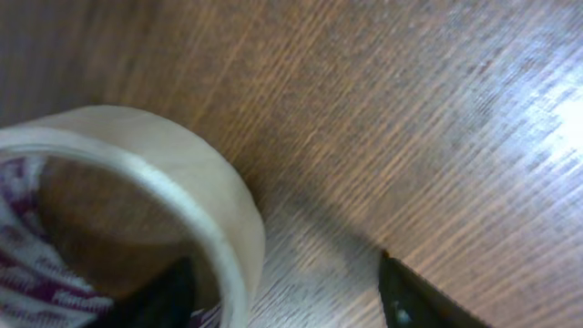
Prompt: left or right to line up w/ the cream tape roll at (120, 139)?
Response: That's left.

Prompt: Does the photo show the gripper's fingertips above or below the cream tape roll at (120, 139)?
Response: The gripper's fingertips appear below the cream tape roll at (120, 139) in the photo.

